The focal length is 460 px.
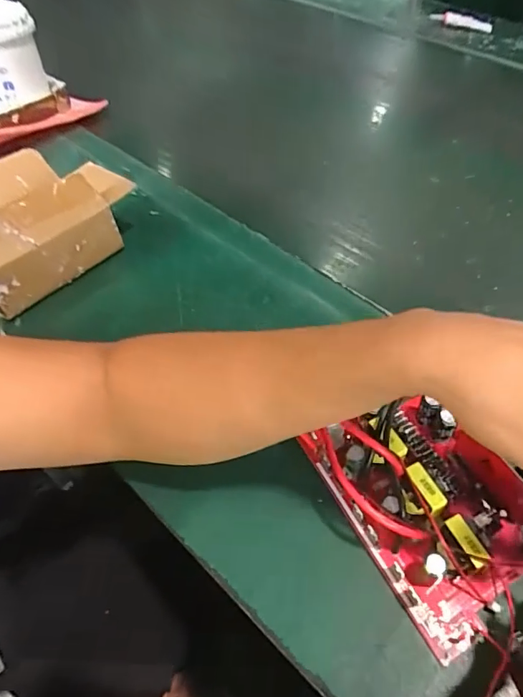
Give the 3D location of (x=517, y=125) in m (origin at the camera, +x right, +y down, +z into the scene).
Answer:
(0.620, -0.522, 1.050)

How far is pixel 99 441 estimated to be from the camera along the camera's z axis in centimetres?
30.4

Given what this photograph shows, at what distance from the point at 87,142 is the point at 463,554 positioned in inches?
28.45

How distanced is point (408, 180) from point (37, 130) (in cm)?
102.3

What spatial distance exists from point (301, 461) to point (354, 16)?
129.3 cm

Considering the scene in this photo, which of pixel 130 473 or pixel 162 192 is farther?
pixel 162 192

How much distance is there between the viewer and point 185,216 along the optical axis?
23.41 inches

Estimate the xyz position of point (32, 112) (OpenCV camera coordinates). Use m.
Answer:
(-0.310, -0.329, 0.741)

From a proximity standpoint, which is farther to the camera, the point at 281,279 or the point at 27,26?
the point at 27,26

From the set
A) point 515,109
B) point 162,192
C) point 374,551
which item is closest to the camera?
point 374,551

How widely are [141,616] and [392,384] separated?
0.388 meters

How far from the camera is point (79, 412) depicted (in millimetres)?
295

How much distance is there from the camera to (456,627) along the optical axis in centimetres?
26.6

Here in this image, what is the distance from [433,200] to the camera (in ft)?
4.242

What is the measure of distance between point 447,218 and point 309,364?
1219mm

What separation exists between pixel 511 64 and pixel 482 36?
0.436ft

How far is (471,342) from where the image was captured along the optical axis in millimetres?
198

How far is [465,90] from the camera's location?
1116mm

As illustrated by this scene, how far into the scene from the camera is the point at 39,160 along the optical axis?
54.7 centimetres

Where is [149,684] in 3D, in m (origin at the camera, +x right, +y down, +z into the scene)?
(-0.097, 0.314, 0.425)

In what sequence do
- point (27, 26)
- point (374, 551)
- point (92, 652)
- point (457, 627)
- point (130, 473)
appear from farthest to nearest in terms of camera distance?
point (27, 26), point (92, 652), point (130, 473), point (374, 551), point (457, 627)

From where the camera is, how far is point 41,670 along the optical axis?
0.418 metres

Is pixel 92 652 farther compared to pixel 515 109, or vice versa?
pixel 515 109
